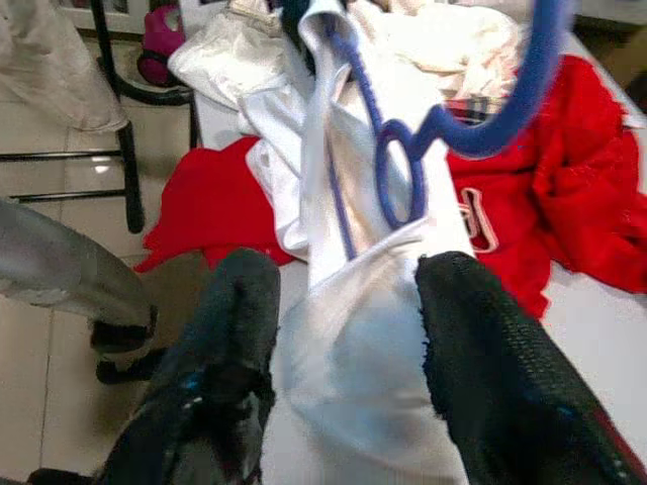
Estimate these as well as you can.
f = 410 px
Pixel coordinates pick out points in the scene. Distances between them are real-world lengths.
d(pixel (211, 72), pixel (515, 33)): 356 millimetres
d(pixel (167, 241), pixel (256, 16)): 290 millimetres
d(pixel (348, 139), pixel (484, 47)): 374 millimetres
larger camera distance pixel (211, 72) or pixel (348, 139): pixel (211, 72)
